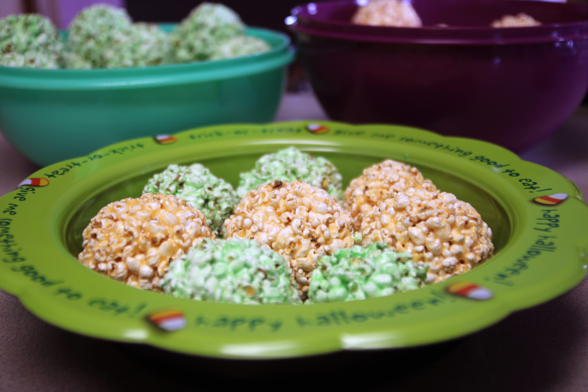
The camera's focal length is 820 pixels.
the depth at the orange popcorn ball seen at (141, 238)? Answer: About 47.3 cm
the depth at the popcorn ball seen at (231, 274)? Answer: About 43.0 cm
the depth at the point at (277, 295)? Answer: About 43.3 cm
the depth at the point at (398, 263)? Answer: About 45.3 cm
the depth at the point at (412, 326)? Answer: About 36.8 cm
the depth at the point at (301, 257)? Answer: About 48.1 cm
